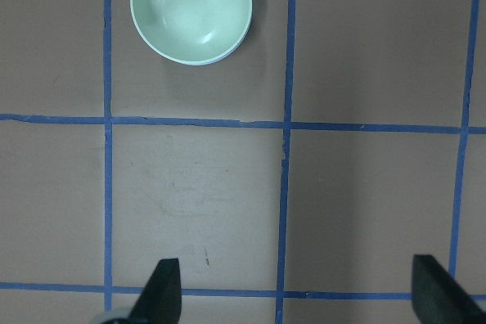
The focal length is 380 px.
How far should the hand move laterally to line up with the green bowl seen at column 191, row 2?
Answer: 108 mm left
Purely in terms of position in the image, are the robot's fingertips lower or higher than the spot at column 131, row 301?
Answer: higher
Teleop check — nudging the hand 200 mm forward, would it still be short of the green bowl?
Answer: yep
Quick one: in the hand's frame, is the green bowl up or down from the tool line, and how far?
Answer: 182 mm up
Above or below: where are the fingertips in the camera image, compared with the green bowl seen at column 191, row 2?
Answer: below
